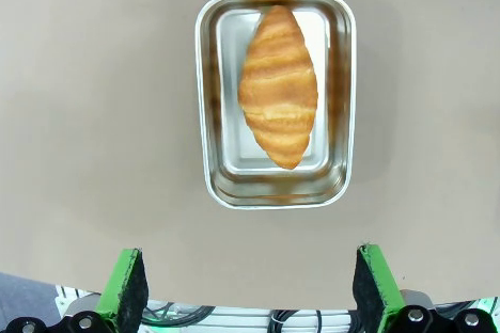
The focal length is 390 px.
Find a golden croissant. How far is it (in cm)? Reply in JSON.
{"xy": [278, 89], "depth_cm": 31.1}
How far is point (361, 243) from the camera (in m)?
0.416
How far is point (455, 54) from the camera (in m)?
0.338
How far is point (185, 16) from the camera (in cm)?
33.9
